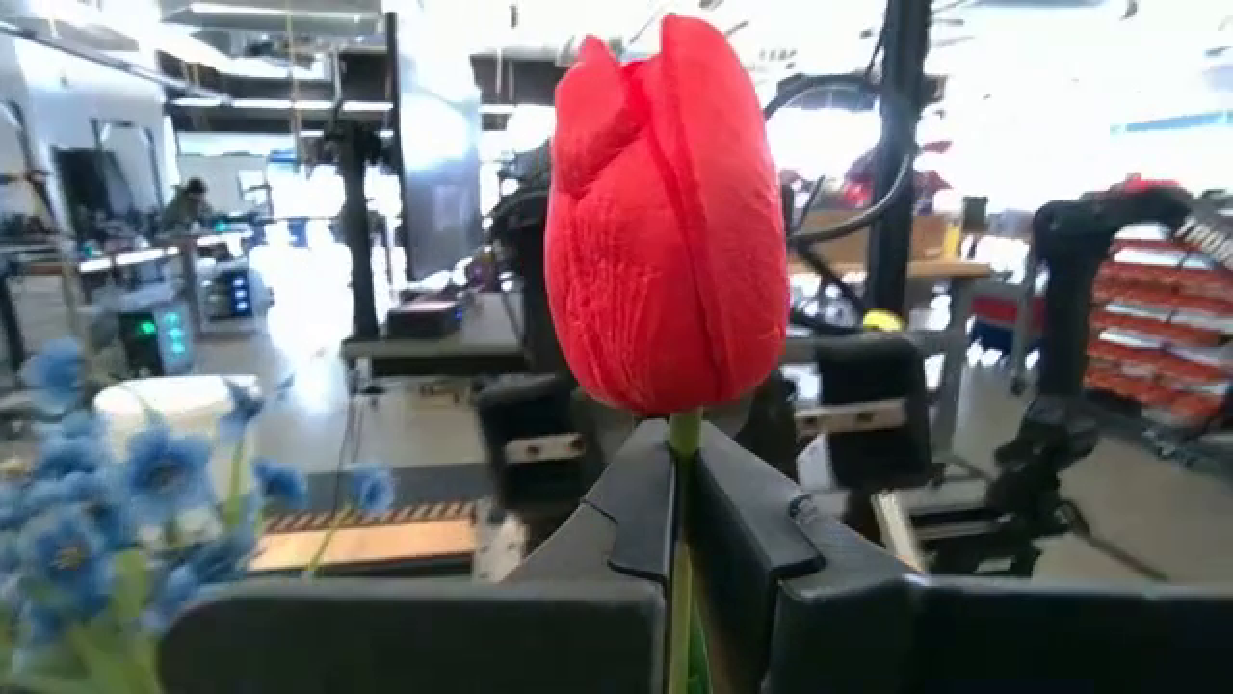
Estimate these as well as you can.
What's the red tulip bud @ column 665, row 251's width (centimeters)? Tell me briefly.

It's about 3.3 cm across.

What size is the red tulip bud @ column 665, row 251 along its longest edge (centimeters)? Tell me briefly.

4.9 cm.

